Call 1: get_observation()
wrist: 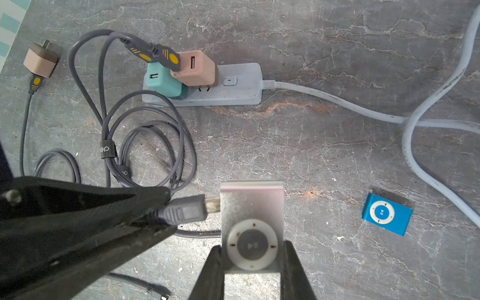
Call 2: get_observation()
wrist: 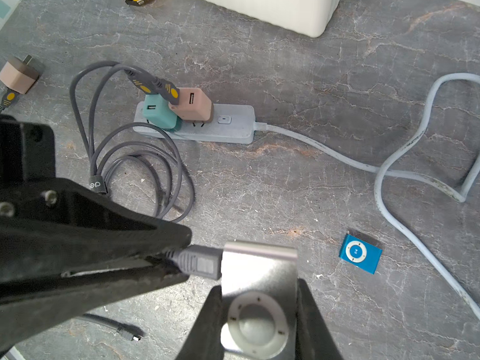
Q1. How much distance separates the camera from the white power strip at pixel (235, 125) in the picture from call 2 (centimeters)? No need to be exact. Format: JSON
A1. {"value_cm": 29}

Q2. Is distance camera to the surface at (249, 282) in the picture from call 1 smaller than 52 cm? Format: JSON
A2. {"value": true}

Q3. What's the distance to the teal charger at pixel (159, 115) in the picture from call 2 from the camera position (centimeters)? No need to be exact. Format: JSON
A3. {"value_cm": 26}

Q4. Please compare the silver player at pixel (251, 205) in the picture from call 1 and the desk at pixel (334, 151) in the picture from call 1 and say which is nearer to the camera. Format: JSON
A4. {"value": "silver player"}

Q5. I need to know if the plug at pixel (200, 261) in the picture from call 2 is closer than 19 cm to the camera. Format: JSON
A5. {"value": true}

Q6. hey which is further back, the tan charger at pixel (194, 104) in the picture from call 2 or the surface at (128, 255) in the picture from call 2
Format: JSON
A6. {"value": "tan charger at pixel (194, 104) in the picture from call 2"}

